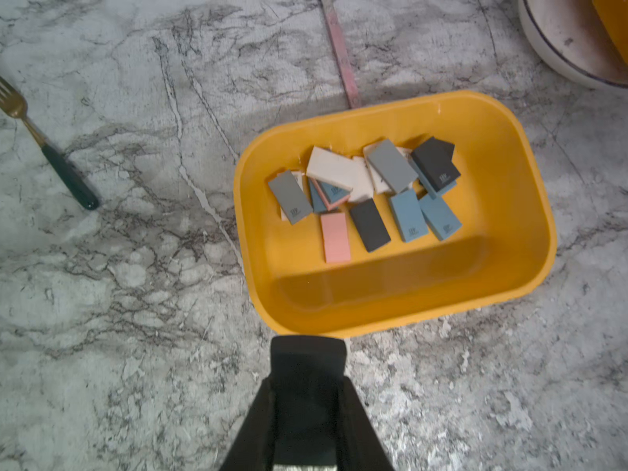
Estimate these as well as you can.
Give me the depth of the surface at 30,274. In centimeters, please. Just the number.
24.4
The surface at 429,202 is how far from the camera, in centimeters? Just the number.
26.1
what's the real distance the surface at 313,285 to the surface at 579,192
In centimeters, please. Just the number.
28.7
